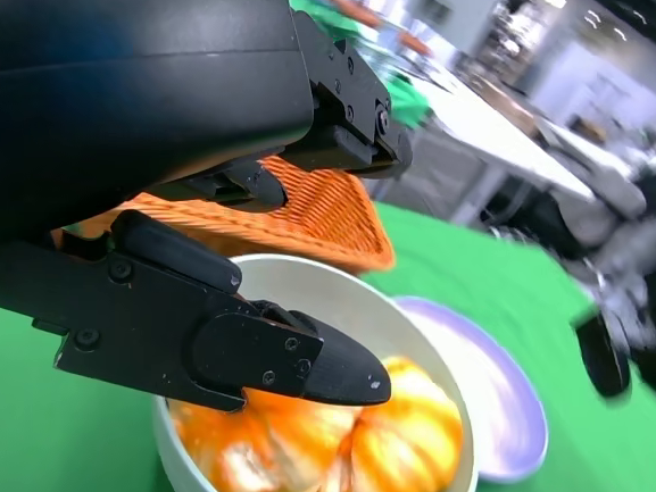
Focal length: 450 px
3D dist the basket near [315, 210] to the bread near [406, 449] - 32.6 centimetres.
nearer of the bread near [406, 449] and the basket near [315, 210] - The bread.
point [650, 136] distance from viewpoint - 226.2 centimetres.
